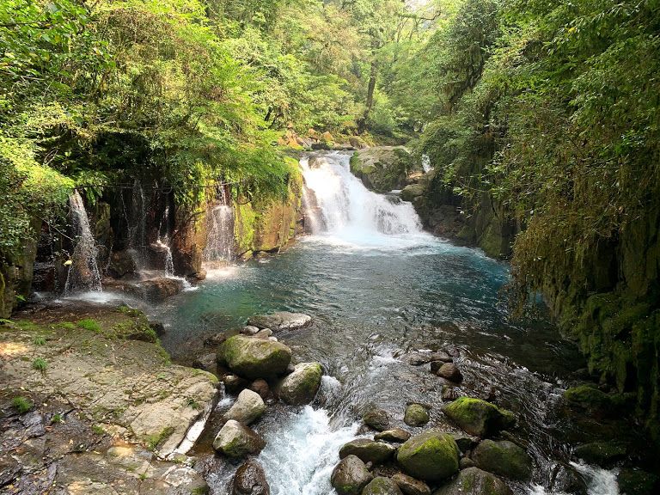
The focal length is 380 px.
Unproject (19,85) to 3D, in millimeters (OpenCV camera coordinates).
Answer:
(-5304, -2766, 6422)

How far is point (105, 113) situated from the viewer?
9.27 m

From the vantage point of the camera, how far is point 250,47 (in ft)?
51.9

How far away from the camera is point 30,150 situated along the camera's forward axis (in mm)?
6375

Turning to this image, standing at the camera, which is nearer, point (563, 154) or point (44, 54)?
point (44, 54)

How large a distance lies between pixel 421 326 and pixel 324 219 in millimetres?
12250

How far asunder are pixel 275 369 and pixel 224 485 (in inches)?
93.1

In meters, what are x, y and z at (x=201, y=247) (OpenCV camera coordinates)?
(-4.30, 0.01, 12.58)

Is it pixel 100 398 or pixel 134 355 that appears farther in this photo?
pixel 134 355

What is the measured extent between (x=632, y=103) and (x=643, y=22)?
895mm

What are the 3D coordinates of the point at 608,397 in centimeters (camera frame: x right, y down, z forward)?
(458, 246, 617)

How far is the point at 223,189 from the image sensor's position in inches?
545

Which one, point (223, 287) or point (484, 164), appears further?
point (484, 164)

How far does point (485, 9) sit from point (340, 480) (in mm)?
16557

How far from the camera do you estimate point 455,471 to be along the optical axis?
482cm

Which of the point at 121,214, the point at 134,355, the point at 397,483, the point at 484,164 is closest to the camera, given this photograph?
the point at 397,483

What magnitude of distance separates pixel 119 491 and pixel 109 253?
7.99 meters

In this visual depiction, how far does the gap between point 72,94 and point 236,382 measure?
659cm

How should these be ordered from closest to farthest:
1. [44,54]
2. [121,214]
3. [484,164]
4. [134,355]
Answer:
[44,54]
[134,355]
[121,214]
[484,164]

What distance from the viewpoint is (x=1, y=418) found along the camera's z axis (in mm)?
4484

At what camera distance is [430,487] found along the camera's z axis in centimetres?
472

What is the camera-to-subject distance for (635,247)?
6004 mm

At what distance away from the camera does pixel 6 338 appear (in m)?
6.00
